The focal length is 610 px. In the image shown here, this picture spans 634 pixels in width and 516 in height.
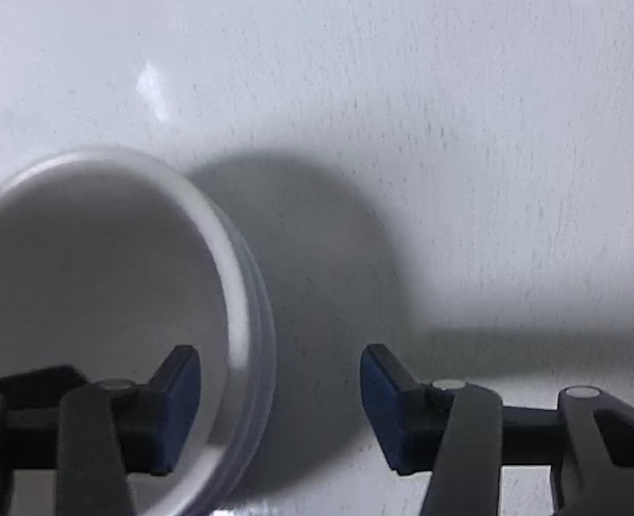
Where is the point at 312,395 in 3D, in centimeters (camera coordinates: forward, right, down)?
(19.4, -0.1, 4.5)

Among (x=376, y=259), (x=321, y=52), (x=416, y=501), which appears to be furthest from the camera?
(x=321, y=52)

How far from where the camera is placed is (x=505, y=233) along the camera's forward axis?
0.190 m

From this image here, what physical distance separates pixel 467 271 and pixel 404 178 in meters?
0.039

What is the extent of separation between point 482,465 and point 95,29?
0.260 meters

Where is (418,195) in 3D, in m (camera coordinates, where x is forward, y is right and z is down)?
(0.201, 0.034, -0.021)

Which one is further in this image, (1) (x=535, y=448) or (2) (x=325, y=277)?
(2) (x=325, y=277)

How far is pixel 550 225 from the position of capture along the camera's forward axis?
187 mm

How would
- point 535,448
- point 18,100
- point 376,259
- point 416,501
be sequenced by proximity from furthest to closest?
point 18,100
point 376,259
point 416,501
point 535,448

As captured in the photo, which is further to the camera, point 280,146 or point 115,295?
point 280,146

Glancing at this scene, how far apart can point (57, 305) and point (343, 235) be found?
9.6 cm

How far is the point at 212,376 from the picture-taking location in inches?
7.23

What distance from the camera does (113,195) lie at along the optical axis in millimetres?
158

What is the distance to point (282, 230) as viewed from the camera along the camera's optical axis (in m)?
0.210

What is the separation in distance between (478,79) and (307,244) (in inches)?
3.32

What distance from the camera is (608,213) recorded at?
0.182 m

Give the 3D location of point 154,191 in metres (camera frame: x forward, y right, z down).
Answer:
(0.150, -0.041, -0.017)

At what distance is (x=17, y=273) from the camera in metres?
0.162

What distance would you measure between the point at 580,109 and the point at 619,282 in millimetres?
61

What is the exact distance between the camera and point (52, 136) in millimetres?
249

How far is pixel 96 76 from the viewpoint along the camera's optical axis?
250 mm

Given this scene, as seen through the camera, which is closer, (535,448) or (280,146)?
(535,448)
